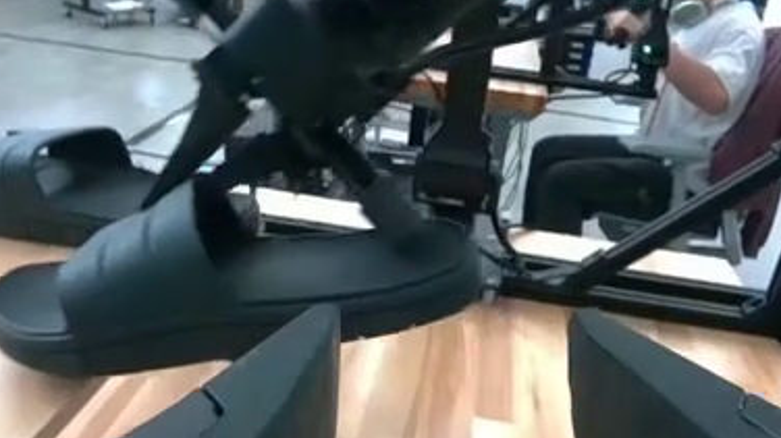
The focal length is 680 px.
### If a crop mistakenly cut the black slide at column 46, row 185 out of the photo, which half was kept, right or left?
right

### Of the two upright gridlines in a rule-of-thirds overlay, which one, right or left, is closer to the black slide at column 46, row 185?
left

